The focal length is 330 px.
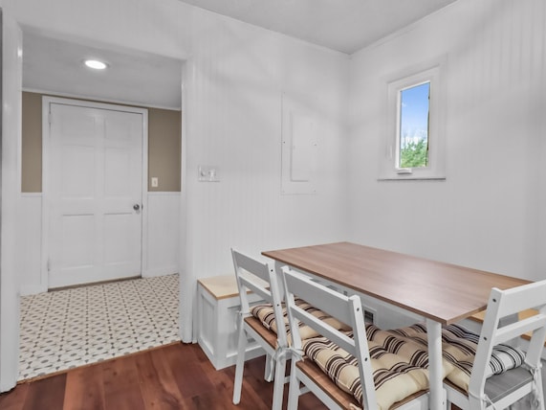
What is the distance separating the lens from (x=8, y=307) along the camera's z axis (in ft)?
6.00

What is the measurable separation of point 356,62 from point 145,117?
253 centimetres

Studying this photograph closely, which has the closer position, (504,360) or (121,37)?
(504,360)

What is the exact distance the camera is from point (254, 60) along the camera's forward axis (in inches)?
102

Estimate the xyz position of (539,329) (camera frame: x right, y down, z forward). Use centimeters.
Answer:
(94, 44, 114)

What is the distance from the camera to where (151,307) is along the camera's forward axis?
10.1 ft

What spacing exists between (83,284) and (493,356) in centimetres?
394

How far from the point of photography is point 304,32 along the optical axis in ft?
8.69

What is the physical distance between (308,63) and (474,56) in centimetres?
128

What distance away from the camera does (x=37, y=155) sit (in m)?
3.49

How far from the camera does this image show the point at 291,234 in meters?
2.83

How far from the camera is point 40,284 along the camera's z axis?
3.52m

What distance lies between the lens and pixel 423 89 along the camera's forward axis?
8.11 ft

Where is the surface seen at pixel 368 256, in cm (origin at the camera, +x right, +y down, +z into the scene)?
(55, 29, 188)

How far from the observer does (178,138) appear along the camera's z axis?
167 inches

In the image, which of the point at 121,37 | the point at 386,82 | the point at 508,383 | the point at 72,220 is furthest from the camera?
the point at 72,220

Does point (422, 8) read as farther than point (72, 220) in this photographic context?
No

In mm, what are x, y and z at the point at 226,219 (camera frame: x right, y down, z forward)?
(-356, 113, 2501)

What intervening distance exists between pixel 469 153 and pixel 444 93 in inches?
18.7

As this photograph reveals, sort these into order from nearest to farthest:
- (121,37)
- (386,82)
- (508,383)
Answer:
(508,383)
(121,37)
(386,82)

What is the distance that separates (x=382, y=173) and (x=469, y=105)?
822 millimetres

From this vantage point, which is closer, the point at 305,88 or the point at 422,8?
the point at 422,8

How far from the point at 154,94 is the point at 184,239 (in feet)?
6.51
